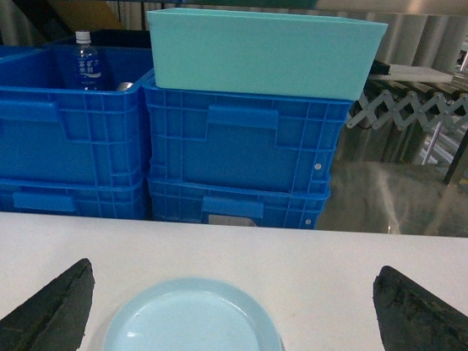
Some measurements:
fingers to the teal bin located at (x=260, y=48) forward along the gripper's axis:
42 cm.
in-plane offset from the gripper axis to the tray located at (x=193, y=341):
2 cm left, 25 cm down.
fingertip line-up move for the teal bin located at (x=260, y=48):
6 cm right, 1 cm up.
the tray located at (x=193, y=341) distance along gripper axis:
16 cm.
